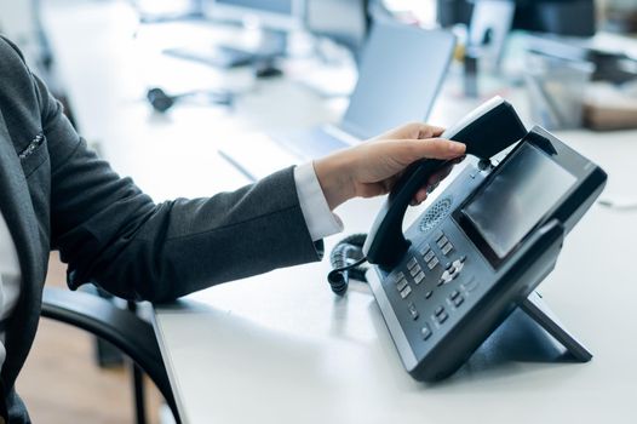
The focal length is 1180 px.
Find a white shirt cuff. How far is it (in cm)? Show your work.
Location: (315, 204)
Endpoints: (299, 165), (327, 235)
Apparent size = √((327 − 299)² + (235 − 165)²) = 75 px
Real size ≈ 7.9 cm
Distance from the camera = focal length × real size ÷ apparent size = 1180 × 7.9 ÷ 75 = 124.3 cm
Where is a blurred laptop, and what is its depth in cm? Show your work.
Location: (372, 99)
Endpoints: (251, 175), (454, 36)
Apparent size = √((454 − 251)² + (175 − 36)²) = 246 px
Real size ≈ 36.1 cm
Distance from the camera = focal length × real size ÷ apparent size = 1180 × 36.1 ÷ 246 = 173.2 cm
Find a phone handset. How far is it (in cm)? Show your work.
Location: (478, 144)
Endpoints: (363, 252), (509, 103)
Apparent size = √((509 − 363)² + (252 − 103)²) = 209 px
Real size ≈ 21.1 cm
Distance from the camera = focal length × real size ÷ apparent size = 1180 × 21.1 ÷ 209 = 119.1 cm
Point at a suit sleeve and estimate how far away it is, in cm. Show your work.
Location: (162, 230)
Endpoints: (51, 196), (317, 259)
Apparent size = √((317 − 51)² + (259 − 196)²) = 273 px
Real size ≈ 29.8 cm
Distance from the camera = focal length × real size ÷ apparent size = 1180 × 29.8 ÷ 273 = 128.8 cm
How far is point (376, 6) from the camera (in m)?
2.20
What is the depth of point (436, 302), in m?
1.10
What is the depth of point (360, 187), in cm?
124.9
